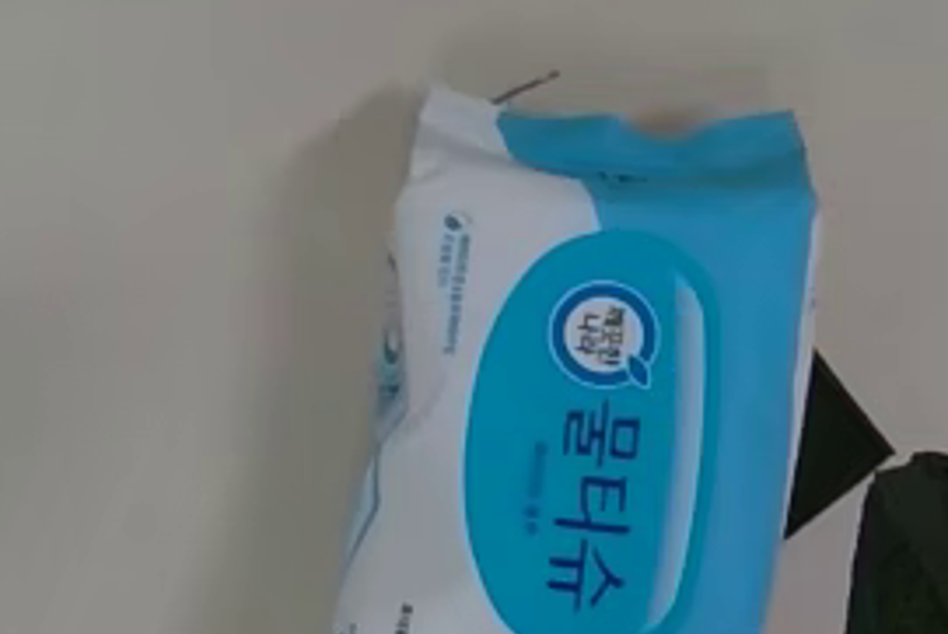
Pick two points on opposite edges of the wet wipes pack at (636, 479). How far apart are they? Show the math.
Actual size ~ 7.5 cm
Edges: (372, 455), (783, 493)
Apparent size = sqrt((783 - 372)**2 + (493 - 455)**2) = 413 px
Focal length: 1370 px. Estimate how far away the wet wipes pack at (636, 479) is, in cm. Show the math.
Distance = focal length * actual size / apparent size = 1370 * 7.5 / 413 = 24.9 cm
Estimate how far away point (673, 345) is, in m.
0.245
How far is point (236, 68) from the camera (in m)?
0.300
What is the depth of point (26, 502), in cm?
29.1
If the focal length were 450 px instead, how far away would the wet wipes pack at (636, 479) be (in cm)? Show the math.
Distance = focal length * actual size / apparent size = 450 * 7.5 / 413 = 8.2 cm
